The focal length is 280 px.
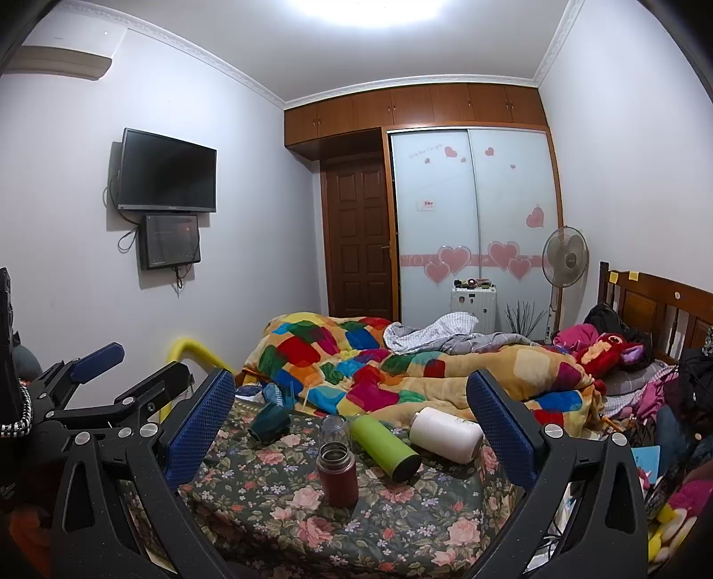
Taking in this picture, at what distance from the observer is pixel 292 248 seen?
2723 millimetres

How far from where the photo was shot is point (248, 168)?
1.98 m

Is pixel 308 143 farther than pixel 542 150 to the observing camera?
Yes

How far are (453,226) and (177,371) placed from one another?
2340 mm

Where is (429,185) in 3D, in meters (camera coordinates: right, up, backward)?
(0.704, 0.928, -2.163)

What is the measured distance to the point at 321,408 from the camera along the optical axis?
2.754 feet

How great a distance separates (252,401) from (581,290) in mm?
2230

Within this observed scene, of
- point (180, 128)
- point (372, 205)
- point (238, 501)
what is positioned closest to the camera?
point (238, 501)

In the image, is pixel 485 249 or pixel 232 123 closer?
pixel 232 123

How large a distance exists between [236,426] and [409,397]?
0.55 meters

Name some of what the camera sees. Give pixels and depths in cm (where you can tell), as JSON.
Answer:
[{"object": "green bottle", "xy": [384, 446], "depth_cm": 44.7}, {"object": "white bottle", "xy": [445, 433], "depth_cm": 43.6}, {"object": "brown flask", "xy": [337, 469], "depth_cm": 34.3}, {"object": "dark teal cup", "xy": [269, 423], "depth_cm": 54.7}, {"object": "clear glass cup", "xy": [335, 430]}]

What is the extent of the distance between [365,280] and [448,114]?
1.97 meters

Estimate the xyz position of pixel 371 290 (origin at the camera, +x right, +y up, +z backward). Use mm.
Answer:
(268, 48, -3096)

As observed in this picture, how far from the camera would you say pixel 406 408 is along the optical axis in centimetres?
74.9

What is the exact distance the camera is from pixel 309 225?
10.103 feet

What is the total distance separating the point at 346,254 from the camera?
3.13m

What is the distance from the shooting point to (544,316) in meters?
1.91

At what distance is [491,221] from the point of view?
202.9cm
